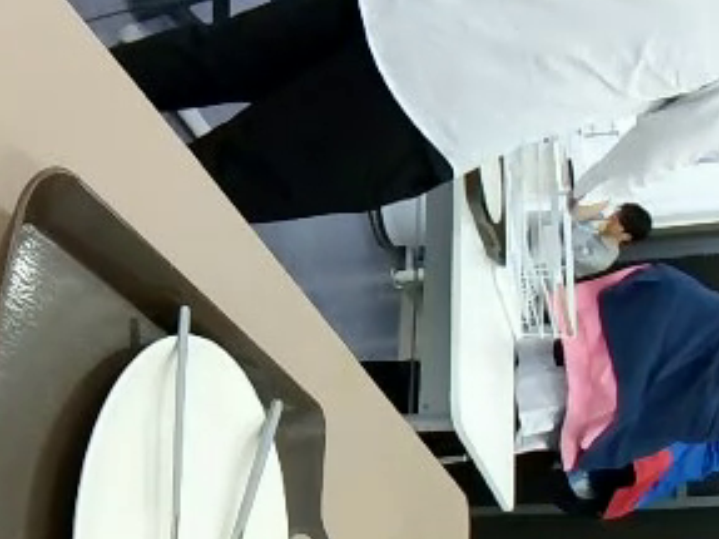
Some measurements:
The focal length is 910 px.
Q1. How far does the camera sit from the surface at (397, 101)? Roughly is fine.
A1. Approximately 127 centimeters.

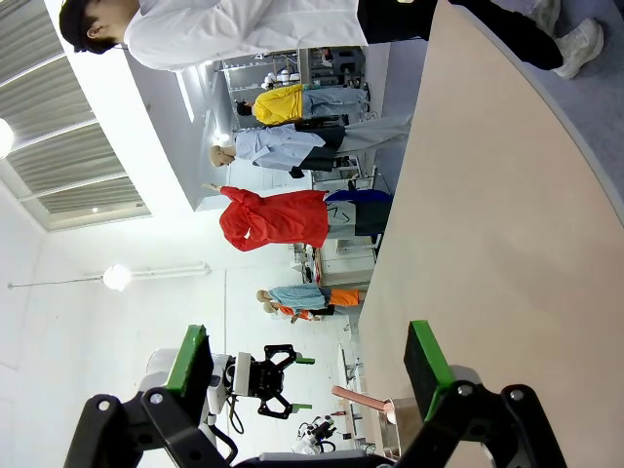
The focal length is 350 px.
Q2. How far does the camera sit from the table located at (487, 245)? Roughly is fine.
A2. Approximately 33 centimeters.

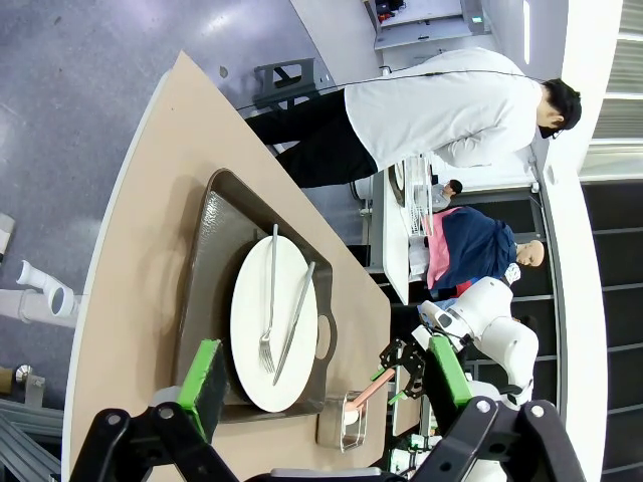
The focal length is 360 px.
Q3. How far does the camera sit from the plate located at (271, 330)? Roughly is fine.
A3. Approximately 50 centimeters.

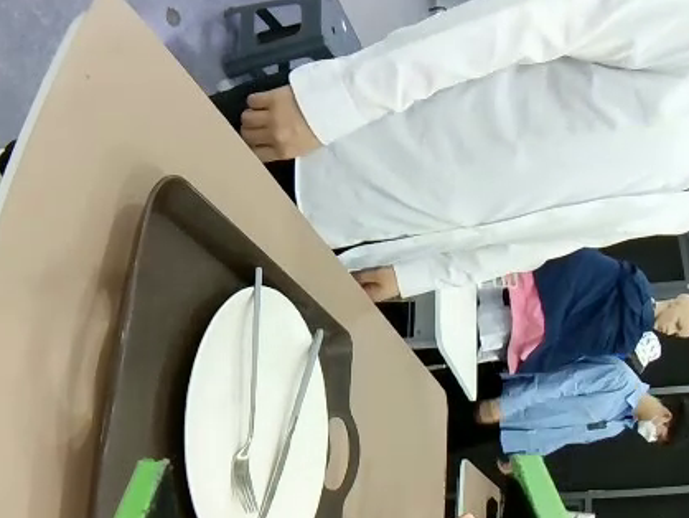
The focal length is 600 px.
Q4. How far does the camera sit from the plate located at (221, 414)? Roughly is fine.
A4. Approximately 46 centimeters.

